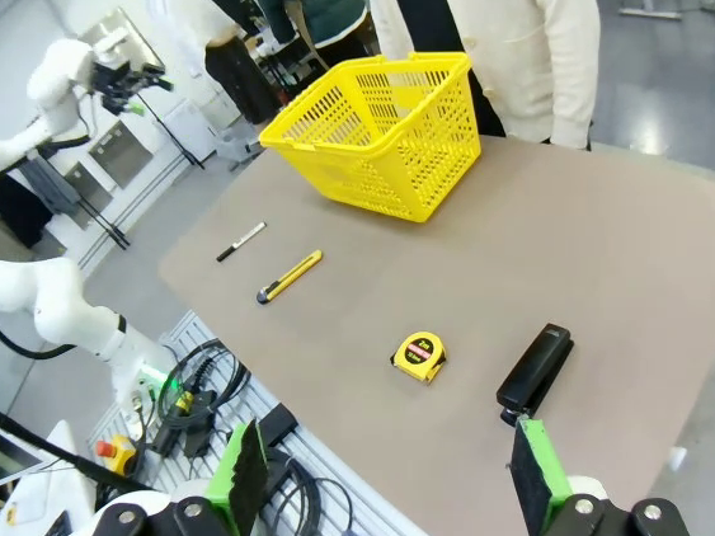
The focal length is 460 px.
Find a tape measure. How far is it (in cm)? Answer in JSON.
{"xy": [420, 358], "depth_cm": 56.5}
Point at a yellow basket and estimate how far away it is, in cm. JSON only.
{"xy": [389, 150], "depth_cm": 60.0}
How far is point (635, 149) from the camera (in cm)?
185.1
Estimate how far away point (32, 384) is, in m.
3.422
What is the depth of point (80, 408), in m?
2.720
